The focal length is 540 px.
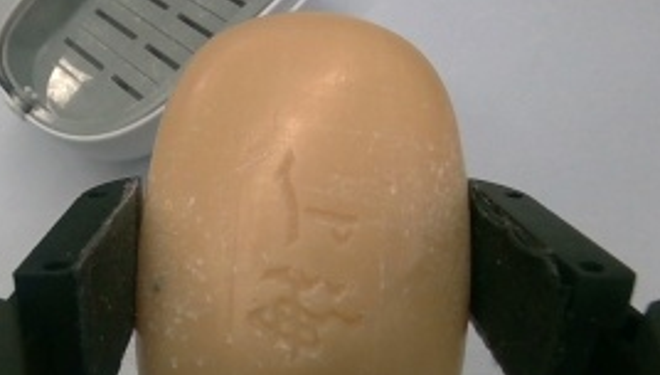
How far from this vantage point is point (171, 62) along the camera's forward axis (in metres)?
0.185

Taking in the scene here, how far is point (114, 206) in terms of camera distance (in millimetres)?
86

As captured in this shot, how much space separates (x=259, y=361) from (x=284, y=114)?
0.129ft

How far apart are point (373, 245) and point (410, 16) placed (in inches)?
7.21

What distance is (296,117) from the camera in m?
0.088

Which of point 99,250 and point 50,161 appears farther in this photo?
point 50,161

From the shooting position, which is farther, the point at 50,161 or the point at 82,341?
the point at 50,161

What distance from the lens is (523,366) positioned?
0.085m

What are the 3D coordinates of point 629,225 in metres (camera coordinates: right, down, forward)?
(0.116, 0.016, 0.223)

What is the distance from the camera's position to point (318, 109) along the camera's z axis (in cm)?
8.9

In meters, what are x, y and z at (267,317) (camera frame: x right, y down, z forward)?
(-0.010, 0.020, 0.079)

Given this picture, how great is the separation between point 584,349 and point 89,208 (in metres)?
0.079

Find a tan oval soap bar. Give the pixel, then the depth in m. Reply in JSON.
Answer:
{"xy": [304, 267], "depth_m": 0.081}

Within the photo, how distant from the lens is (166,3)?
19.9 cm

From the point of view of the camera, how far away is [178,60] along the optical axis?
18.5cm

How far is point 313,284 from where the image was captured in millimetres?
81

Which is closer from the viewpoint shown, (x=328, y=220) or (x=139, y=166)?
(x=328, y=220)
